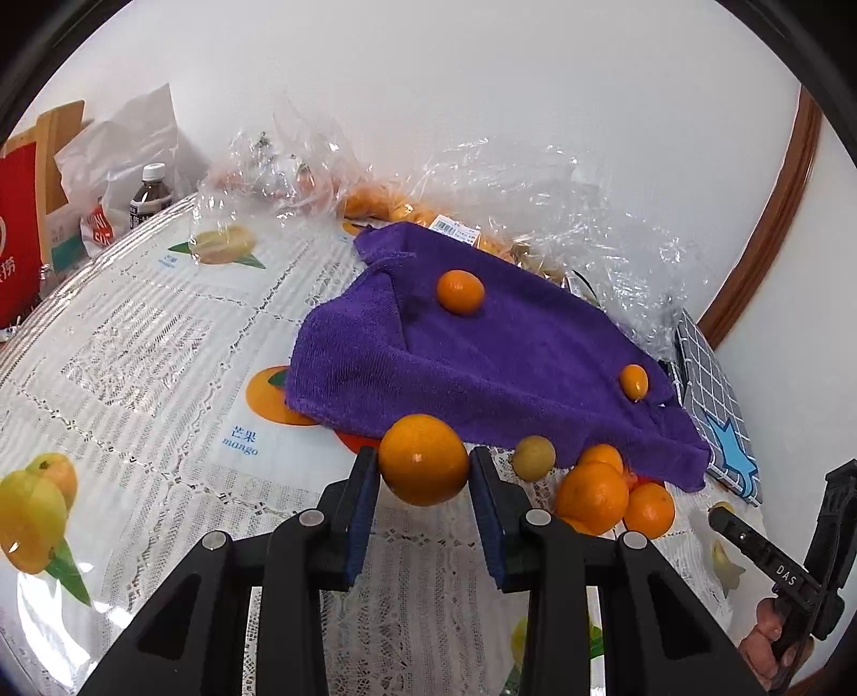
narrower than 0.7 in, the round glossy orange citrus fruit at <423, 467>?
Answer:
no
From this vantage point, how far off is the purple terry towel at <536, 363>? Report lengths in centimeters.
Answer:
~26.6 cm
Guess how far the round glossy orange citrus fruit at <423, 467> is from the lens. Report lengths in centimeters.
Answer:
~10.7 cm
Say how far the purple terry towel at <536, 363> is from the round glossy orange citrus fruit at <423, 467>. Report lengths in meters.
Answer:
~0.190 m
